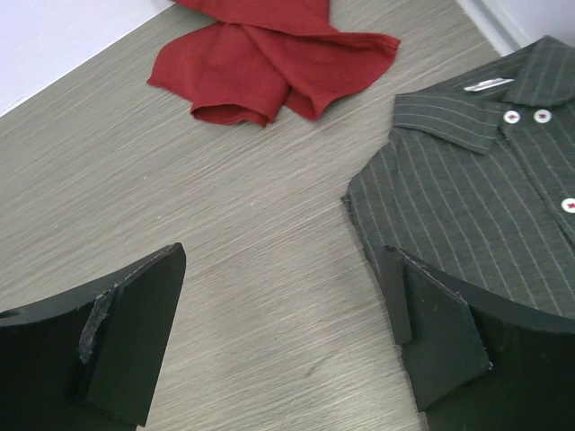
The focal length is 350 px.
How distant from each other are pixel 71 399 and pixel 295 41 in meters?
0.42

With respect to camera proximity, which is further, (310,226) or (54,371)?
(310,226)

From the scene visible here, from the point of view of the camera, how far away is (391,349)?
307 millimetres

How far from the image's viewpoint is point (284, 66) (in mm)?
399

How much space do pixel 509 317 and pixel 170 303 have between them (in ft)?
0.36

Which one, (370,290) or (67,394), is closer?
(67,394)

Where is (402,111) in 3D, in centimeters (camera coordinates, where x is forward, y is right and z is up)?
(33.5, 10.9, 9.9)

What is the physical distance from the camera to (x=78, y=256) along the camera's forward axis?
455 millimetres

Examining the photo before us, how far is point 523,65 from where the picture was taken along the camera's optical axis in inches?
12.44

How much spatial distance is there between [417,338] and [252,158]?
1.071 ft

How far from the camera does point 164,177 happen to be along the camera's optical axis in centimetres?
44.5

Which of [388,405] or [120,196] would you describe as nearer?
[388,405]

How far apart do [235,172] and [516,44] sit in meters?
0.32

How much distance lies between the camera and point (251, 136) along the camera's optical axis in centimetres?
42.0

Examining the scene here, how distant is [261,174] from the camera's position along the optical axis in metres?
0.40

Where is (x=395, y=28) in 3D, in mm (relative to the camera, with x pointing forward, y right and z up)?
(398, 122, 213)

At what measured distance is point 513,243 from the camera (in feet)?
0.83
